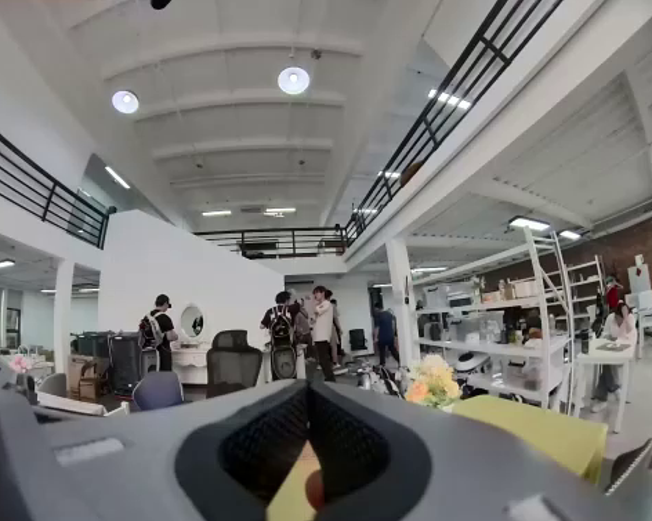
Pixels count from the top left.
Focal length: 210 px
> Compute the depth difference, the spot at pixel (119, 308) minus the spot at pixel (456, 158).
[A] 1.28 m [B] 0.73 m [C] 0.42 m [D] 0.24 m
B
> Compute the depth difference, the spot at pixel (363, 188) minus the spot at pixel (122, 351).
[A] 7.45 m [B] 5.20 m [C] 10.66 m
B
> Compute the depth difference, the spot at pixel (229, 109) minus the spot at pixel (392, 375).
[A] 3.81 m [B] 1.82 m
B
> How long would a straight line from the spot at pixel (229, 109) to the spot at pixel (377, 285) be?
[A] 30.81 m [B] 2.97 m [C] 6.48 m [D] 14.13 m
C
